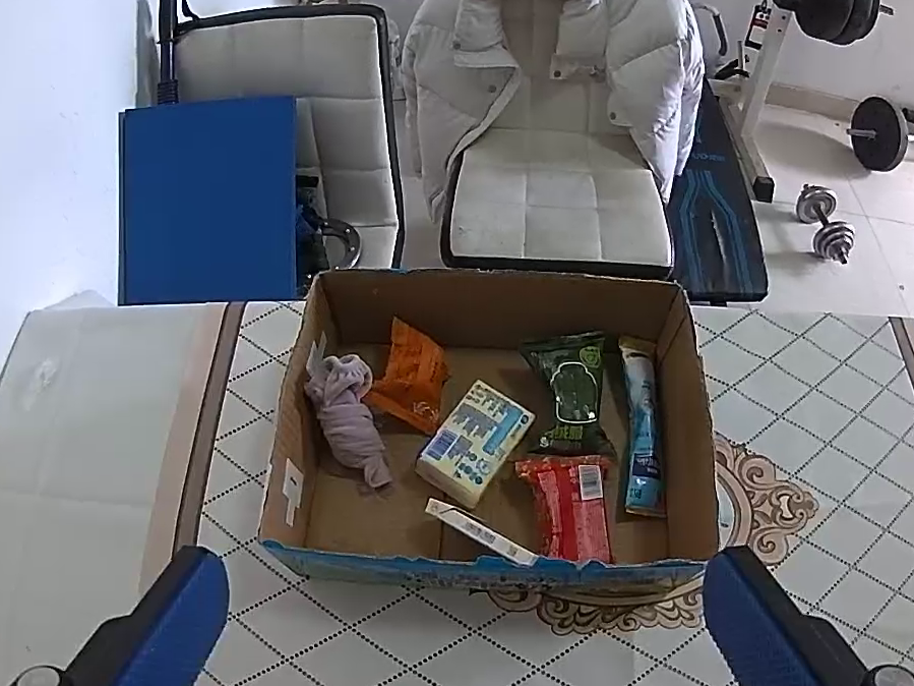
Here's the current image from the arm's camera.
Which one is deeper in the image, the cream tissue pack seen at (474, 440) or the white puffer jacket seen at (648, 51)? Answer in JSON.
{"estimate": "white puffer jacket"}
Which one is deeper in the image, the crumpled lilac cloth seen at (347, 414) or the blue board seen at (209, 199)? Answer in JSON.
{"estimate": "blue board"}
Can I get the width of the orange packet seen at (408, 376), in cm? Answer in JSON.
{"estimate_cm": 5.6}
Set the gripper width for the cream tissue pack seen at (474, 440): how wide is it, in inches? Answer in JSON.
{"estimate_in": 2.5}
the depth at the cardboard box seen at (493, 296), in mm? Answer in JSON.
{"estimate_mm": 565}
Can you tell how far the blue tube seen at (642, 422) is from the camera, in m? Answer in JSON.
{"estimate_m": 0.553}
